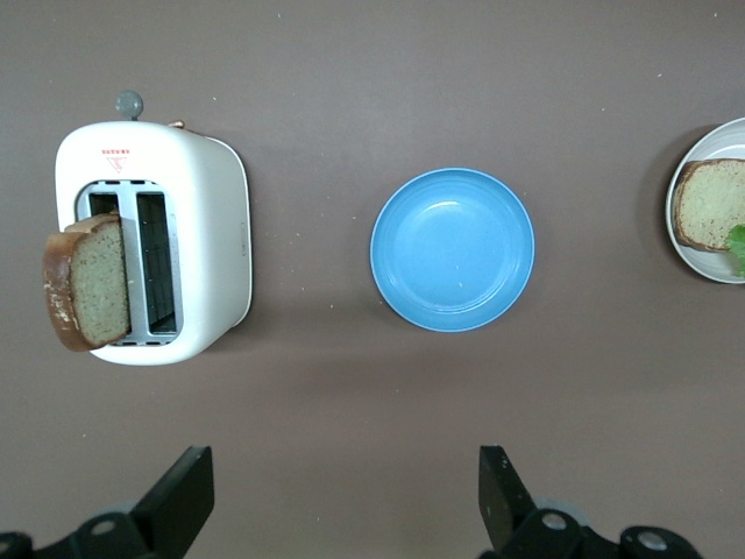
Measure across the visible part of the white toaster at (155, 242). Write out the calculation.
Real span ≈ 21.6 cm
Opposite edges: (147, 122), (164, 364)
Span in pixels = sqrt((164 - 147)^2 + (364 - 122)^2) = 243 px
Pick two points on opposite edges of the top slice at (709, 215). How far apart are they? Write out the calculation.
Real span ≈ 10.7 cm
Opposite edges: (709, 160), (709, 249)
Span in pixels = 249 - 160 = 89 px
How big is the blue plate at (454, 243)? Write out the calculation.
Real span ≈ 19.7 cm
Opposite edges: (370, 249), (533, 249)
Span in pixels = 533 - 370 = 163 px
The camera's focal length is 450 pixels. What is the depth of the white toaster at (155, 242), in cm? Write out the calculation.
Depth = focal length * real span / span in pixels = 450 * 21.6 / 243 = 40.0 cm
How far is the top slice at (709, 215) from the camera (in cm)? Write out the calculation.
Depth = focal length * real span / span in pixels = 450 * 10.7 / 89 = 54.1 cm
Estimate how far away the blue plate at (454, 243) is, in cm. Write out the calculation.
Depth = focal length * real span / span in pixels = 450 * 19.7 / 163 = 54.4 cm
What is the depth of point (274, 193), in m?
0.548
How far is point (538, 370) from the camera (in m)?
0.593
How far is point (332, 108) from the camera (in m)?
0.531
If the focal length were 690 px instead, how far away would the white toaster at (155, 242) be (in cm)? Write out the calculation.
Depth = focal length * real span / span in pixels = 690 * 21.6 / 243 = 61.3 cm
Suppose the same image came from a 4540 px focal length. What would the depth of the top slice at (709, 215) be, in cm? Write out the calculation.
Depth = focal length * real span / span in pixels = 4540 * 10.7 / 89 = 545.8 cm
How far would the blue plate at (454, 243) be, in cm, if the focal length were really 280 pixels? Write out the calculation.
Depth = focal length * real span / span in pixels = 280 * 19.7 / 163 = 33.8 cm
